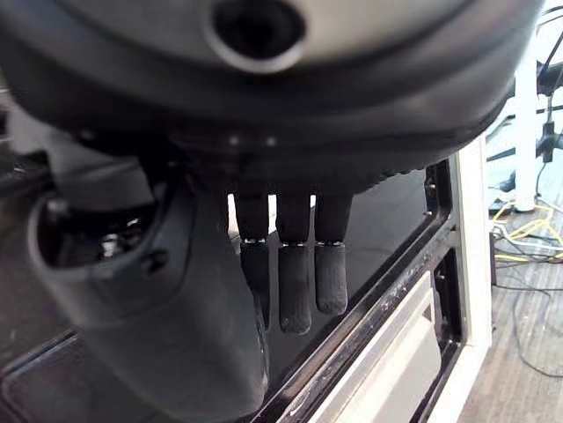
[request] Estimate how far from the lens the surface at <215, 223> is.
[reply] about 6.1cm
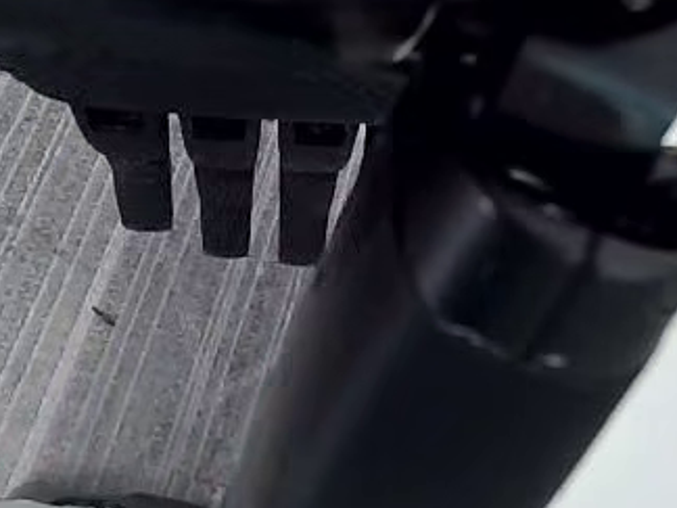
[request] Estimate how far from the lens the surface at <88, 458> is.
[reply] about 57.0cm
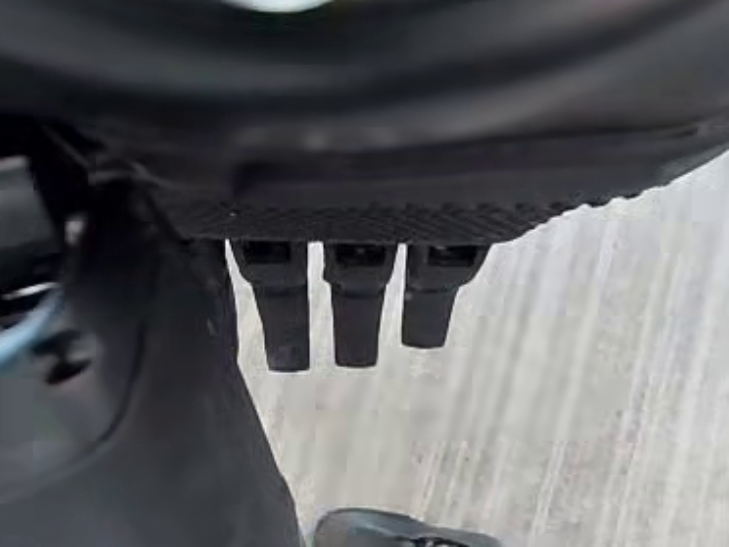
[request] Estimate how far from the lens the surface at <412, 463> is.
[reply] about 61.6cm
